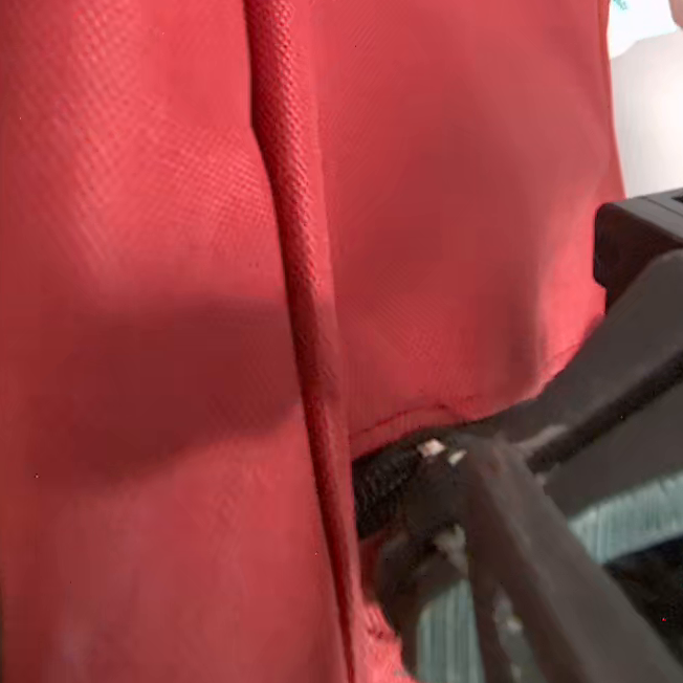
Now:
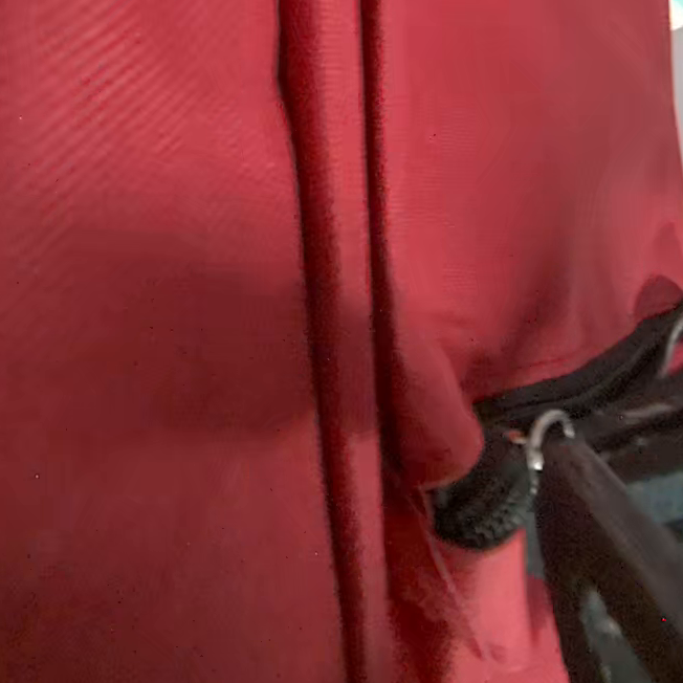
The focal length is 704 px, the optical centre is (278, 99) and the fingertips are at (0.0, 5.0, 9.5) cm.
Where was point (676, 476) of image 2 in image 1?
[591, 514]
